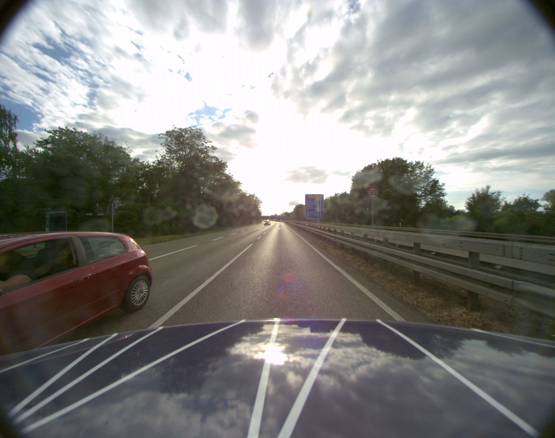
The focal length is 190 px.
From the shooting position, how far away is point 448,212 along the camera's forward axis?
195 feet

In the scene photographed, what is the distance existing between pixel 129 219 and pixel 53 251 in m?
19.2

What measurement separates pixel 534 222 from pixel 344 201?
32716mm

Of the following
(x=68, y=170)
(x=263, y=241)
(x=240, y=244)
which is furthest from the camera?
(x=68, y=170)

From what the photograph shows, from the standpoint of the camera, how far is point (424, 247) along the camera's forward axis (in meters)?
3.82

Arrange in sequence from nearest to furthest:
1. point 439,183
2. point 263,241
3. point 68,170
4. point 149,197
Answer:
point 263,241 < point 68,170 < point 439,183 < point 149,197

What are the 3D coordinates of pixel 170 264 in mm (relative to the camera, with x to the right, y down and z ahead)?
(-4328, 1739, 7824)

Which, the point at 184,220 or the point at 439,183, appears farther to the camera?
the point at 439,183

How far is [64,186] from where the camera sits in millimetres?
24160

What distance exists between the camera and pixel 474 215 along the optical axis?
94.7 ft

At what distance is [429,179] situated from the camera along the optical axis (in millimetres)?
27729

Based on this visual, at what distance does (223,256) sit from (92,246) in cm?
643

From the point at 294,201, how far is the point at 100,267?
926 inches

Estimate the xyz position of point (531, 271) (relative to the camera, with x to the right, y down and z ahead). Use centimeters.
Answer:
(286, 57, 221)

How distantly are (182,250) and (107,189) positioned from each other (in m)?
28.4

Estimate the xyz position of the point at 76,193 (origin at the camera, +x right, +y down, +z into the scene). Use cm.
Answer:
(-2581, -358, 2495)

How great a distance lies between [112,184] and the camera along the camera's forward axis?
35.1 metres

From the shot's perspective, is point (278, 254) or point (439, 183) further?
point (439, 183)

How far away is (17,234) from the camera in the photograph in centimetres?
2086

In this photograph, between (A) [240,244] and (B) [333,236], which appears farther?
(A) [240,244]

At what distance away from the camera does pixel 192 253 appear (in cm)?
1036

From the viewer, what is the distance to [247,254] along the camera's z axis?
9400 millimetres

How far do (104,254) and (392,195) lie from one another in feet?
106
